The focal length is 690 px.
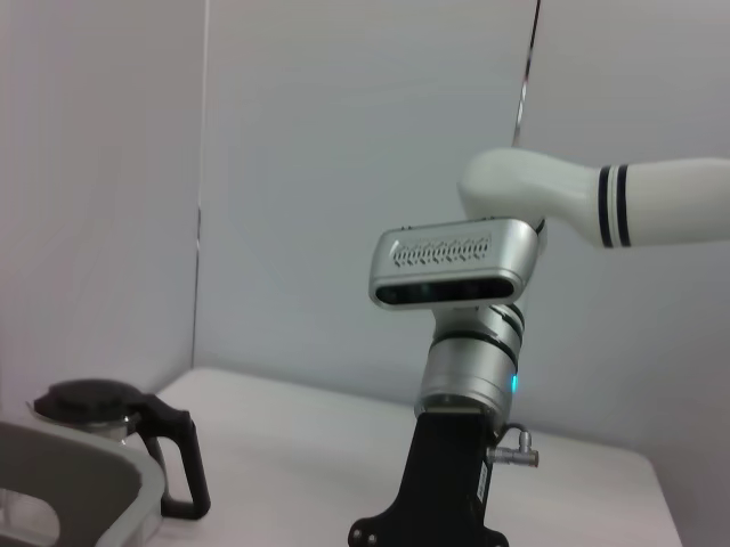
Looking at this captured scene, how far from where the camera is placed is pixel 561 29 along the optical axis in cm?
77.7

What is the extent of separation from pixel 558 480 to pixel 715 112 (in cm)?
43.6

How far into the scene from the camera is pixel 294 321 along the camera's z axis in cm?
91.8

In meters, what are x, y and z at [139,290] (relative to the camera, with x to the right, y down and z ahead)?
(-0.247, 0.013, 0.794)

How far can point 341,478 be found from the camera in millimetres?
704

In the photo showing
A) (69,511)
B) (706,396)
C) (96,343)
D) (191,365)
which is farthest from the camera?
(191,365)

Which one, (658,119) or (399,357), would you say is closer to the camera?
(658,119)

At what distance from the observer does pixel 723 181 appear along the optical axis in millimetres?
478

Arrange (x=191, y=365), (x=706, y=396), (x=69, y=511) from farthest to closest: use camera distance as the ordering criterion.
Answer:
(x=191, y=365), (x=706, y=396), (x=69, y=511)

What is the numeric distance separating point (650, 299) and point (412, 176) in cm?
31.6

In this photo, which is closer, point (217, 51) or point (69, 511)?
point (69, 511)

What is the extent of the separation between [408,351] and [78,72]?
49.9 cm

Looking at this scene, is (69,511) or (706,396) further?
(706,396)

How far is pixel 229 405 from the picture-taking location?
0.840 m

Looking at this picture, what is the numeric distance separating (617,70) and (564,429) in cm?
43.3

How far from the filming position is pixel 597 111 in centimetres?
78.9

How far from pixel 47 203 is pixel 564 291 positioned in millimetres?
573

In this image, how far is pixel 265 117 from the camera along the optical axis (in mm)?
864

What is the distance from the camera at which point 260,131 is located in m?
0.869

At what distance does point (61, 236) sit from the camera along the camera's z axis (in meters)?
0.635

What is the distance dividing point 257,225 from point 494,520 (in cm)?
46.1

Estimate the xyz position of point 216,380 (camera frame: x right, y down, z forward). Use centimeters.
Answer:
(-18.4, 13.3, 90.8)

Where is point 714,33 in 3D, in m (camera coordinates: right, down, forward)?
(0.381, -0.262, 0.747)
